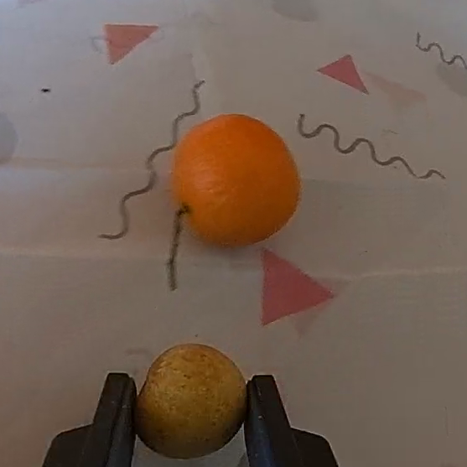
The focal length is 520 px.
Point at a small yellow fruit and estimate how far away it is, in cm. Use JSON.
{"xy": [189, 400], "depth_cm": 10.7}
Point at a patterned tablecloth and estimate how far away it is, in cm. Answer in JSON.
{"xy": [443, 339], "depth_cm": 16.4}
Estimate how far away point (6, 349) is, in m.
0.14
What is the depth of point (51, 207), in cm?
16.8
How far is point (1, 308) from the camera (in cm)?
14.6
